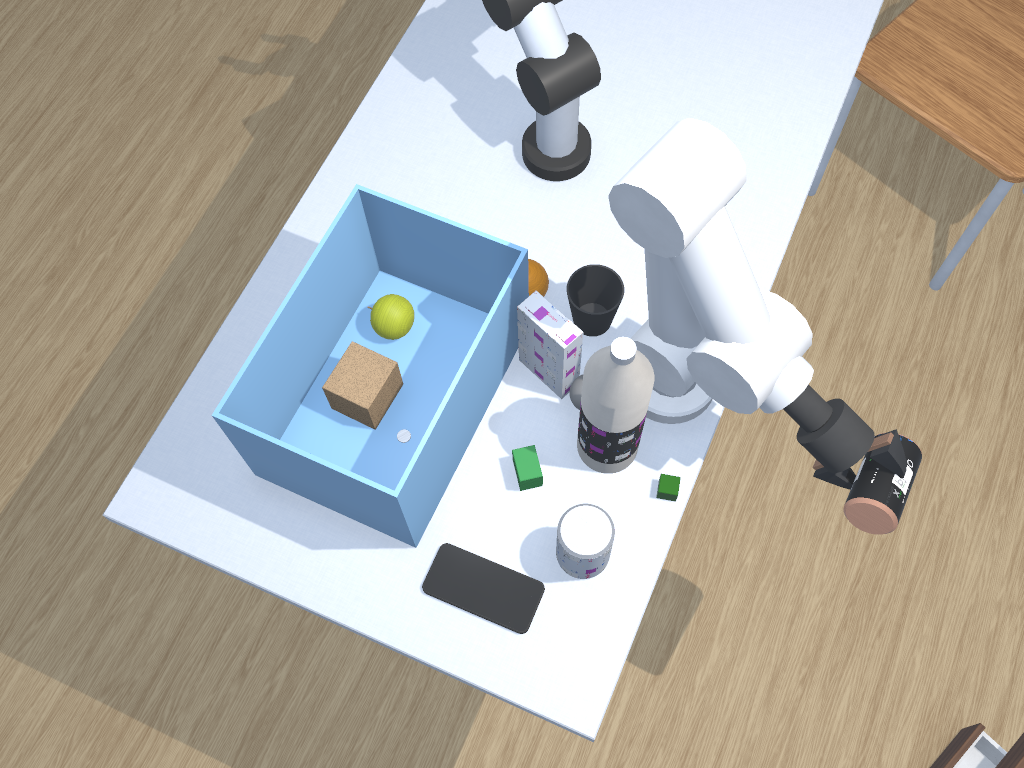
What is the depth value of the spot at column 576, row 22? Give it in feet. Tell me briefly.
About 6.0 feet from the camera.

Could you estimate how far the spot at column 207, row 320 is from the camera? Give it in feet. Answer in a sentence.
The depth is 8.2 feet.

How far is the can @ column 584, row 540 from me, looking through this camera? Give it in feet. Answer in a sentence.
It's about 4.4 feet away.

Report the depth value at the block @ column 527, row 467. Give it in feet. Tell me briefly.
Somewhere near 4.7 feet.

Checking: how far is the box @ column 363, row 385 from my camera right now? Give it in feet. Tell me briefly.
Estimated at 4.8 feet.

